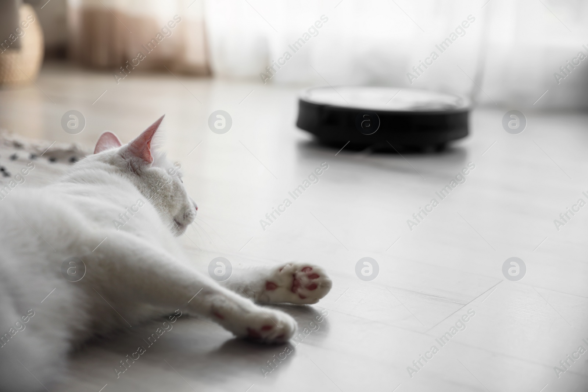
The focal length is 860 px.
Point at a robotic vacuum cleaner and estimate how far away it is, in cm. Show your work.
Location: (383, 118)
Edge pixels: (298, 113), (467, 121)
Apparent span = √((467 − 298)² + (121 − 113)²) = 169 px
Real span ≈ 32.5 cm
Depth = focal length × real span / apparent span = 860 × 32.5 / 169 = 165.4 cm
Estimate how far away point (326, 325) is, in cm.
89.5
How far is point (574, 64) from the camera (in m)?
2.276
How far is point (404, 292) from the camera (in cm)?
97.9
